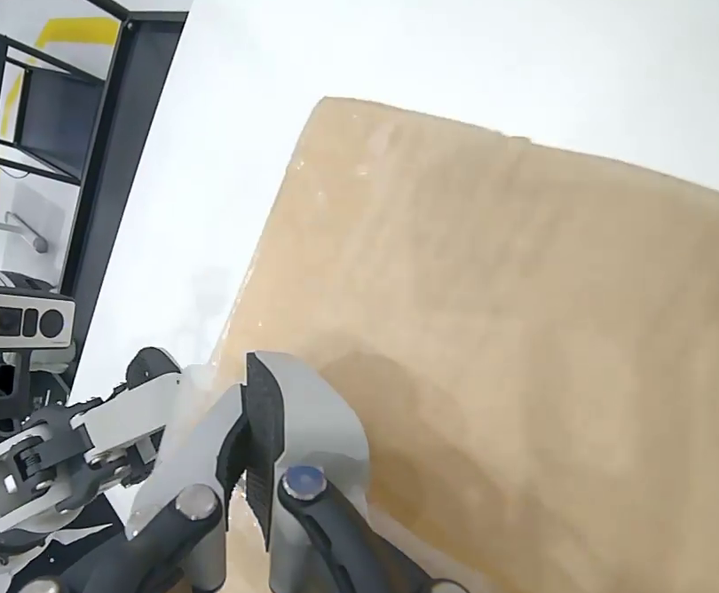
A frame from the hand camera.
The scene depth at point column 658, row 150 is 23.9 cm.
The nearer to the camera, of point column 149, row 576 and point column 233, row 51, is point column 149, row 576.
From where the picture was taken, point column 446, row 98 is about 29.5 cm away.
From the lens, point column 539, row 90 is about 26.9 cm away.
From point column 233, row 51 to point column 446, row 98 it is 20.8 cm.
Weighing point column 121, row 574 against point column 134, row 423 for camera distance, the nearer is point column 121, row 574.
The estimated distance from point column 658, row 150 to point column 134, row 423 is 27.5 cm.
